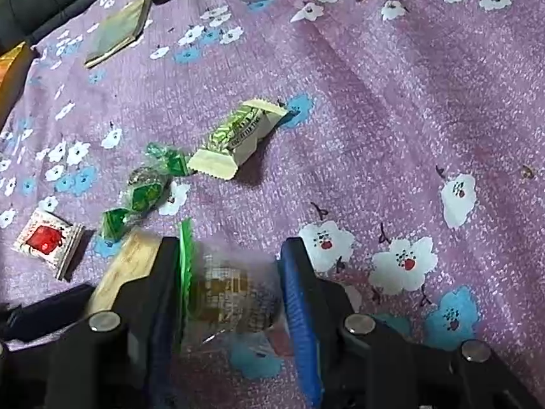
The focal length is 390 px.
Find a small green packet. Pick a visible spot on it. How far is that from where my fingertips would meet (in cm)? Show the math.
Where the fingertips would meet: pixel (232, 259), depth ≈ 12.9 cm
Small green packet: pixel (238, 136), depth ≈ 19.9 cm
Forward = object depth − fingertip depth = 19.9 − 12.9 = 7.0 cm
Right of the fingertips ≈ 0.3 cm
Down from the fingertips ≈ -4.5 cm
Straight-line distance = √(forward² + right² + down²) = √(7.0² + 0.3² + (-4.5)²) = 8.3 cm
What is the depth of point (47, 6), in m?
1.372
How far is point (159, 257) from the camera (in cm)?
10.7
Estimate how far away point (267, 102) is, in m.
0.214
